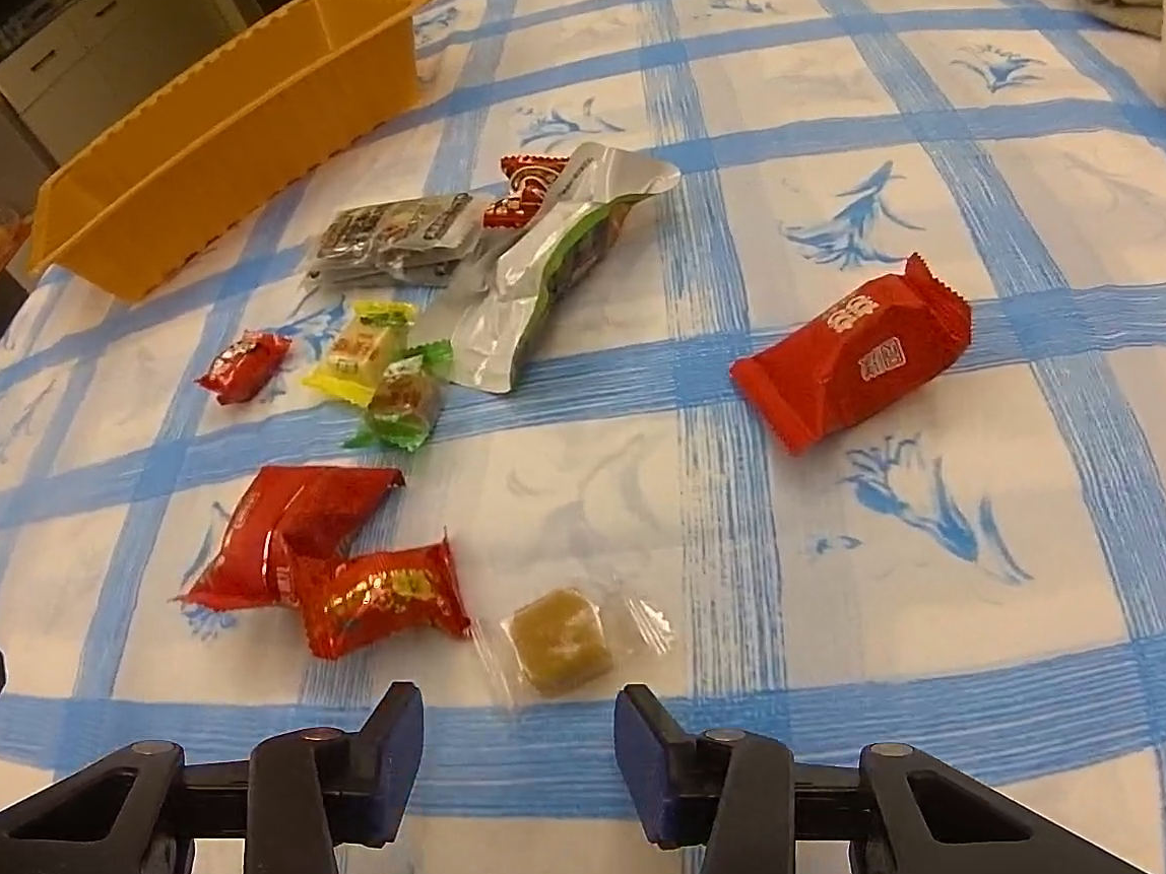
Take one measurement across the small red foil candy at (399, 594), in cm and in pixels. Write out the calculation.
Real size ≈ 4.4 cm
Edges: (299, 610), (458, 585)
Size in the image = sqrt((458 - 299)^2 + (610 - 585)^2) = 161 px
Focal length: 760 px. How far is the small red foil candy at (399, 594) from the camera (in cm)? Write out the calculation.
Distance = focal length * real size / size in the image = 760 * 4.4 / 161 = 20.8 cm
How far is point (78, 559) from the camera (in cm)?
28.9
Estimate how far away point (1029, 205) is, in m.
0.21
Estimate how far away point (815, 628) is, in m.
0.17
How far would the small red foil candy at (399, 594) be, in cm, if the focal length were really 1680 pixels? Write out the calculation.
Distance = focal length * real size / size in the image = 1680 * 4.4 / 161 = 45.9 cm
